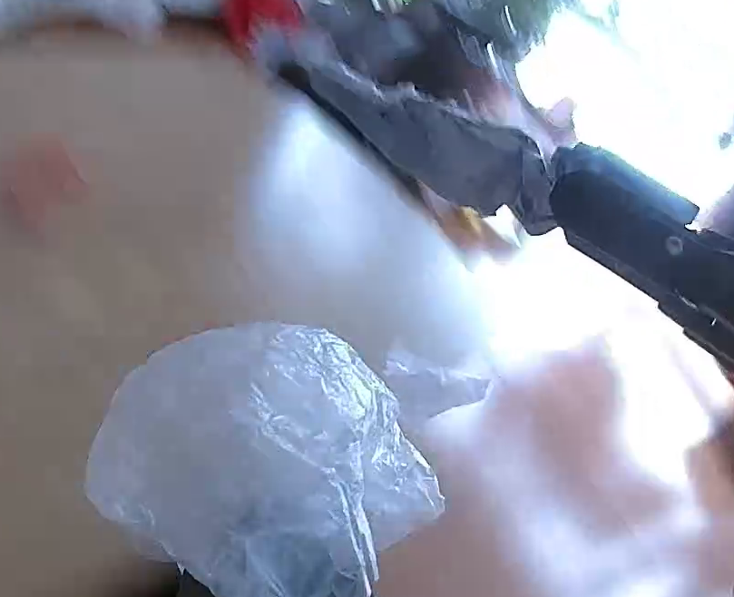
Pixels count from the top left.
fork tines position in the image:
no fork tines visible
